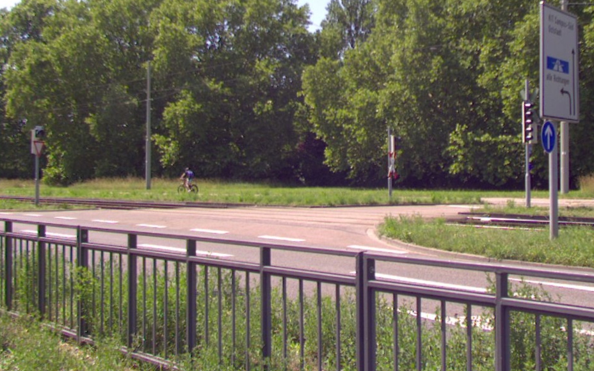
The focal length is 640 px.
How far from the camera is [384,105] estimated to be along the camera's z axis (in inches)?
1836

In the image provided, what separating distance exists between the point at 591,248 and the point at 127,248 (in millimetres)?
9259

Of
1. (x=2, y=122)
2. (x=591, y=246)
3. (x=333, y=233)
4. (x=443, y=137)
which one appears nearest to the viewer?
(x=591, y=246)

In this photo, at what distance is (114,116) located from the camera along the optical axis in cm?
6461

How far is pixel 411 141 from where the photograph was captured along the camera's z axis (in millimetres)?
45802

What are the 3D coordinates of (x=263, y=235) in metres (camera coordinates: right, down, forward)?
(-0.85, 1.26, 16.65)

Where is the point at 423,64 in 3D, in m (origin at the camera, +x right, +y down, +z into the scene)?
(9.17, -8.49, 45.42)

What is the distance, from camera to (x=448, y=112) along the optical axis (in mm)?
46688

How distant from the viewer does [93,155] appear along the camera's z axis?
224ft

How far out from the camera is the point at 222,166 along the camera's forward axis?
2455 inches

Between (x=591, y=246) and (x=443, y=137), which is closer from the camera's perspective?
(x=591, y=246)

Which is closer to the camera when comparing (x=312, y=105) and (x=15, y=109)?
(x=312, y=105)

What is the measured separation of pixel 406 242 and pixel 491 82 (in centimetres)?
3204

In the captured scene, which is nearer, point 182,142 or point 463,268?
point 463,268

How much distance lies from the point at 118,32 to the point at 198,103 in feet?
57.5

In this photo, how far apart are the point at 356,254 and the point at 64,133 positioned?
6006cm

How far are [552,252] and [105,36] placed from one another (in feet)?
213

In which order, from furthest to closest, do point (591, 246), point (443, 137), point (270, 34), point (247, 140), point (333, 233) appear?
point (270, 34), point (247, 140), point (443, 137), point (333, 233), point (591, 246)

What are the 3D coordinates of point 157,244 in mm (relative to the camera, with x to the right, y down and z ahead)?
(-3142, 1293, 14810)

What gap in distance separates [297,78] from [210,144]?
10924 mm

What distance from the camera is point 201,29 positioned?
6522 centimetres

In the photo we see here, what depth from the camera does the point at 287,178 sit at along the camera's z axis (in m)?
68.1

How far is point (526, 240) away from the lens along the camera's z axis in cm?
1188
